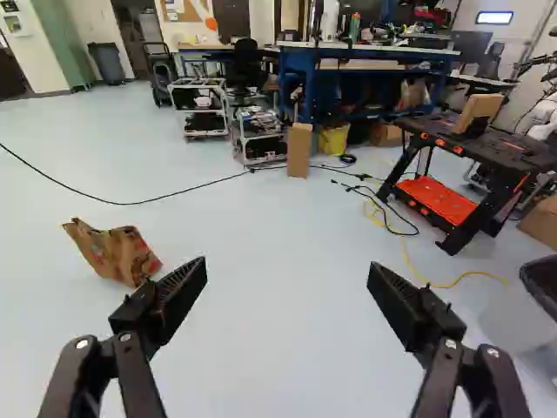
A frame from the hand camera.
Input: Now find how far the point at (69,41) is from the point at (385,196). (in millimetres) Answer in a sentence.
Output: The real-world distance between the point at (385,196) and the point at (69,41) is approximately 7918 mm.
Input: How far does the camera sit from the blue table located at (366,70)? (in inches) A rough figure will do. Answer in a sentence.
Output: From the viewpoint of this photo, the blue table located at (366,70) is 78 in away.
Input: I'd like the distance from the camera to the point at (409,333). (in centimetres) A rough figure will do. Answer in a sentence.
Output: In camera coordinates, the point at (409,333) has a depth of 12 cm.
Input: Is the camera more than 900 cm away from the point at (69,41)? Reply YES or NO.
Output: NO
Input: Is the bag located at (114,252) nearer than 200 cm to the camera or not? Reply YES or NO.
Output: YES
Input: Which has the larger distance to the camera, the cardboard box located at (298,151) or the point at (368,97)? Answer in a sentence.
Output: Of the cardboard box located at (298,151) and the point at (368,97), the one farther from the camera is the point at (368,97).
